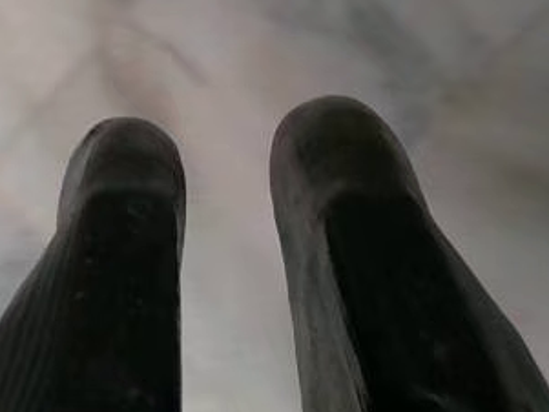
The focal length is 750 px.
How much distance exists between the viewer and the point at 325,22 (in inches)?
27.27

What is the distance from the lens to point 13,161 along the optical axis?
67.3cm

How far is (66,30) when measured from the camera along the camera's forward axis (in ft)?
2.224

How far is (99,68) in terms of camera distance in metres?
0.674

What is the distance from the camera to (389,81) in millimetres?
688

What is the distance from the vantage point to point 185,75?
67.4cm

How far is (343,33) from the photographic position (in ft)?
2.281

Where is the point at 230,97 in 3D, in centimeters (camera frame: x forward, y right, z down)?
(67.4, -4.1, -9.9)

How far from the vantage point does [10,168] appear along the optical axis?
673 millimetres

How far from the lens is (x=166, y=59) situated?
0.675 m
